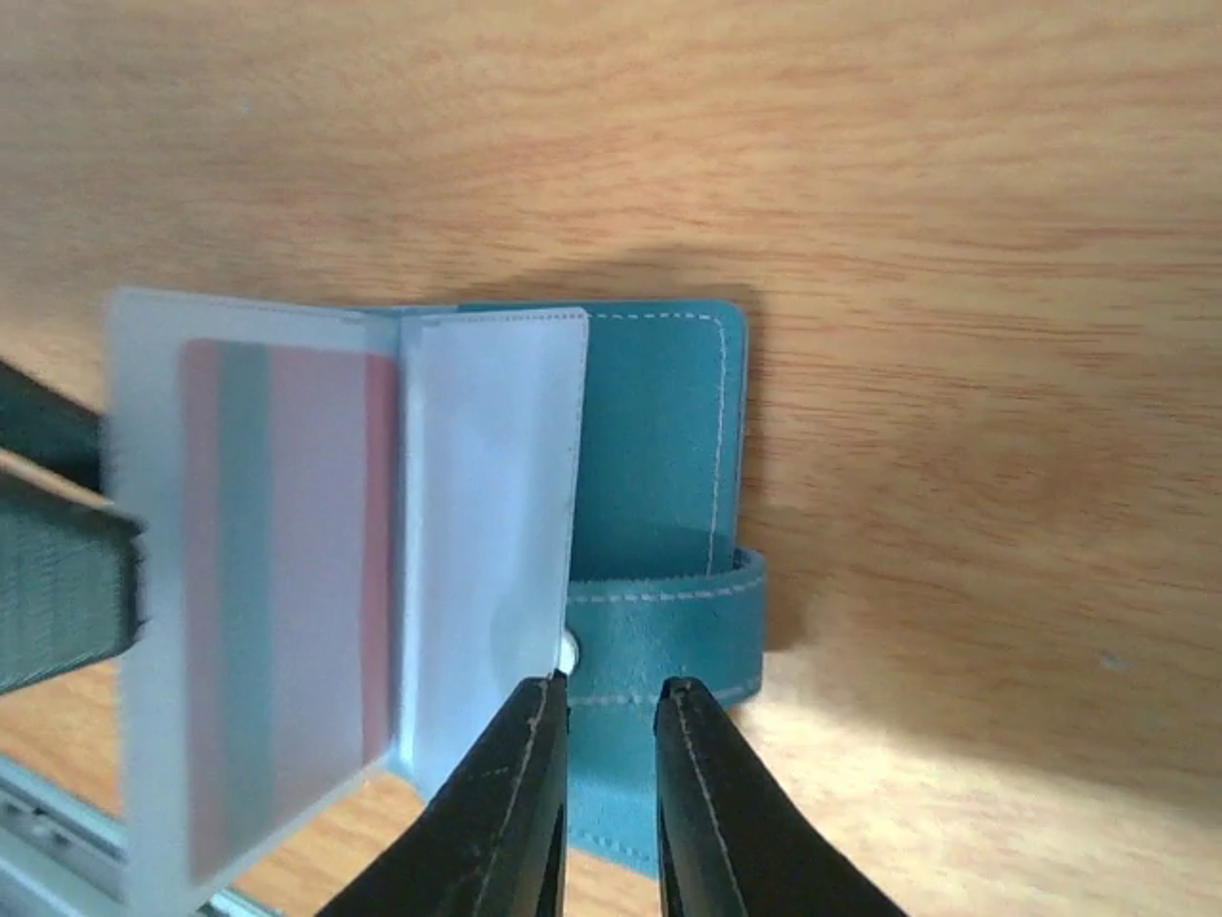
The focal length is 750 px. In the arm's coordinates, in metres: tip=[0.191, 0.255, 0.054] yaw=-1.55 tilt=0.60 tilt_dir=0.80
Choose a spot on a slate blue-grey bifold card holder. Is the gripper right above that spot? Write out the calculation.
Slate blue-grey bifold card holder: pixel (384, 501)
Going straight down, the gripper lands at: (677, 666)
Offset right in the image ≈ -0.065 m
Offset up in the image ≈ 0.022 m
Image right, in the arm's axes = (cos(yaw), sin(yaw)) = (cos(-1.55), sin(-1.55)) = (0.021, -1.000)
Image up, in the arm's axes = (-sin(yaw), cos(yaw)) = (1.000, 0.021)
Move = offset right × image right + offset up × image up = -0.065 × (0.021, -1.000) + 0.022 × (1.000, 0.021) = (0.021, 0.065) m
Goal = tip + move = (0.191, 0.255) + (0.021, 0.065) = (0.212, 0.320) m
Length of the move = √(0.021² + 0.065²) = 0.068 m
Lined up (within 0.02 m)? 0.068 ≥ 0.02, so no
